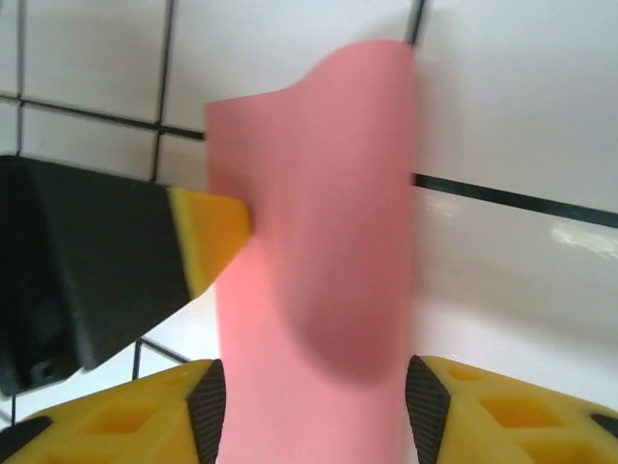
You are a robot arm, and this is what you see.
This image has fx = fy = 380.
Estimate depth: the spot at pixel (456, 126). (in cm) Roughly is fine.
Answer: Close to 11 cm.
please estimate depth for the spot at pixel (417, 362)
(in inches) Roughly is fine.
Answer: Looks like 3 in.
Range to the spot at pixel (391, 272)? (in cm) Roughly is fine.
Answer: 12 cm, roughly.
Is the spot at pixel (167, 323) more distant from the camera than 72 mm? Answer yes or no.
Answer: Yes.
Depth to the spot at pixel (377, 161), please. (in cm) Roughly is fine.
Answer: Somewhere near 11 cm.
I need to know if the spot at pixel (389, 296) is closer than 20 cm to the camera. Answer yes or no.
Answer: Yes.
